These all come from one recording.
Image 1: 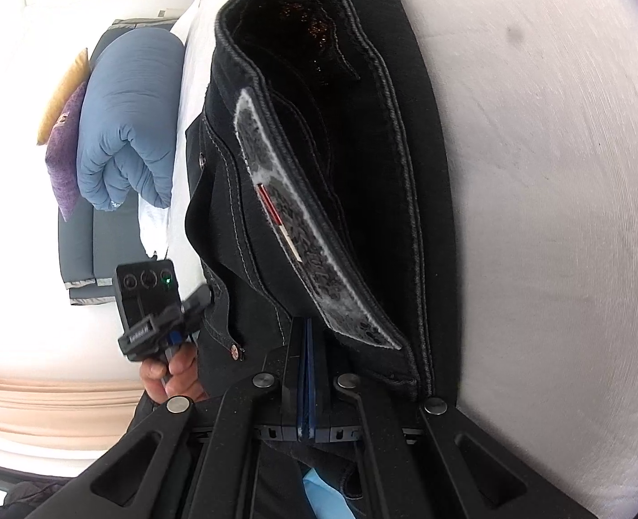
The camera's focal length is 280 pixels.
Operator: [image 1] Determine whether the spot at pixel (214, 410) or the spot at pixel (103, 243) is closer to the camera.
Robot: spot at pixel (214, 410)
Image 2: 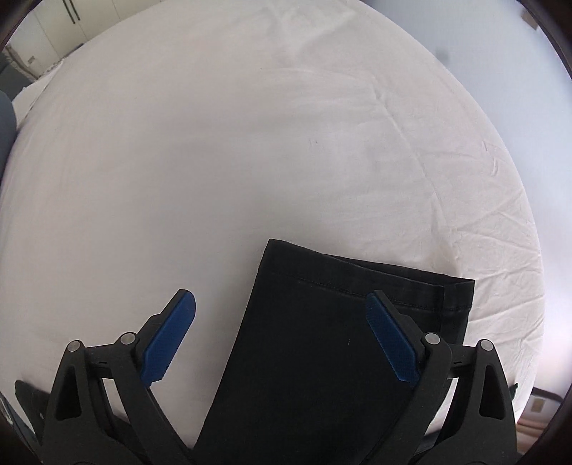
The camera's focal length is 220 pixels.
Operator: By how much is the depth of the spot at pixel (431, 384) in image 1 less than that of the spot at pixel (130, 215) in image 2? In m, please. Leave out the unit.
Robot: 0.14
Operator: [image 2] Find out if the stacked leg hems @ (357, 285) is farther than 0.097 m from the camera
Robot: yep
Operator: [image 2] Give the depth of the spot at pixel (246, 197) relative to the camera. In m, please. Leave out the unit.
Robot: 0.24
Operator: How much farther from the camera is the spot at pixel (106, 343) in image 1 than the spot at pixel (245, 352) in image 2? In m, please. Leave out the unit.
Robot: 1.28
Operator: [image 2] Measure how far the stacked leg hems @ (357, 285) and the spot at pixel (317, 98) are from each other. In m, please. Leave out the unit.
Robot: 0.28
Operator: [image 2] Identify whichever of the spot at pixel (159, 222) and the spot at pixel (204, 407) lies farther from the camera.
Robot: spot at pixel (159, 222)
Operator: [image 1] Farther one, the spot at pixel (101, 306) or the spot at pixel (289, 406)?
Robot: spot at pixel (101, 306)
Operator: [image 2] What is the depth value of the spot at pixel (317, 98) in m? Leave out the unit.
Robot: 0.30
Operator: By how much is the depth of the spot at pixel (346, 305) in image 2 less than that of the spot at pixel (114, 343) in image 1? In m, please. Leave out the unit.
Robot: 1.31
